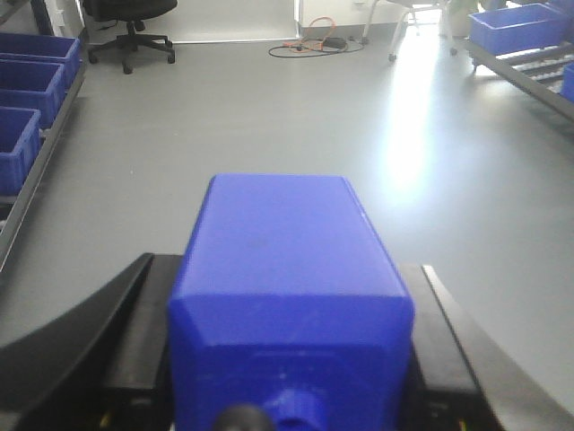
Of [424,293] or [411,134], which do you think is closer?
[424,293]

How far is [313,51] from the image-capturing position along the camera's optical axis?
3.32 m

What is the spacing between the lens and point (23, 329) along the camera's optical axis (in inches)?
51.87

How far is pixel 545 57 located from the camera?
2.51m

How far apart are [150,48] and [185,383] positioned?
3615 mm

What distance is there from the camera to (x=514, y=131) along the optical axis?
2271 mm

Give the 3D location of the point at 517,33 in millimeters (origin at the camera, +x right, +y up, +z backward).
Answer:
(1381, 915, -2533)

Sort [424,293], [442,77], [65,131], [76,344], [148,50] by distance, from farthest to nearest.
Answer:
[148,50], [442,77], [65,131], [424,293], [76,344]

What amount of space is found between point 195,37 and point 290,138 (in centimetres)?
172.0

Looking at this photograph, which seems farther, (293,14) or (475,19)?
(293,14)

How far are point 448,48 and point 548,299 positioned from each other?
8.085 ft

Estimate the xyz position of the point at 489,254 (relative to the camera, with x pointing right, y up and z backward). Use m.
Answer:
(0.746, -0.212, -1.550)

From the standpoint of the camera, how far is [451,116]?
7.943ft

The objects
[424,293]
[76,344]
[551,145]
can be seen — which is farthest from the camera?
[551,145]

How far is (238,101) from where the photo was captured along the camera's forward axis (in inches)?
103.34

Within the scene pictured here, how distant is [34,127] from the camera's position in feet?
5.30

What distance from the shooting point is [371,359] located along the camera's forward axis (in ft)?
0.25

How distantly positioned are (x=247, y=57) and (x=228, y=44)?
1.172ft

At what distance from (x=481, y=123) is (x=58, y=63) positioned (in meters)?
2.14

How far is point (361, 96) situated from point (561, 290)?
5.182 feet

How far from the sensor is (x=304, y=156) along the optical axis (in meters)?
2.10

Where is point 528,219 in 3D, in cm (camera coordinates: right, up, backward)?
(96.8, -9.8, -170.0)
